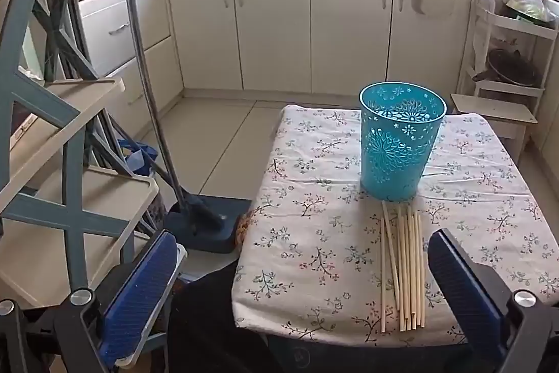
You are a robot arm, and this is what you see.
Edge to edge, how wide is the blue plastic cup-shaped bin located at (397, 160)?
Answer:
108 mm.
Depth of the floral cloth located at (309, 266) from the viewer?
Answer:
388 mm.
